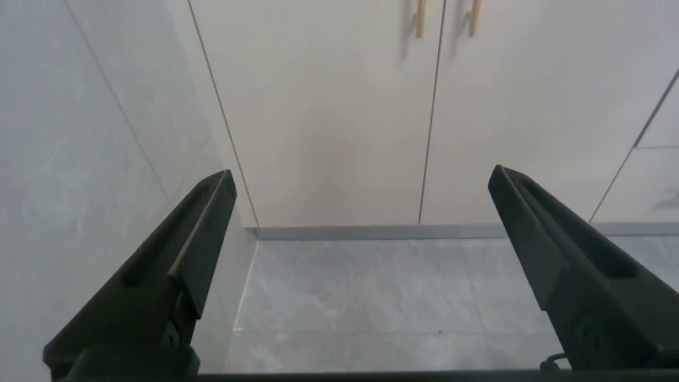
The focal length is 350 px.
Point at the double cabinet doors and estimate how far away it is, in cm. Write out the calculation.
Position in the image: (424, 106)
Opposite edges: (225, 113), (649, 113)
Span in pixels = 649 - 225 = 424 px
True span ≈ 77.1 cm
Distance = focal length * true span / span in pixels = 350 * 77.1 / 424 = 63.6 cm
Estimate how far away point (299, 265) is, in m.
0.894
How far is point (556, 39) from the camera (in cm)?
53.6
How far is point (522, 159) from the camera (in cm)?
69.4
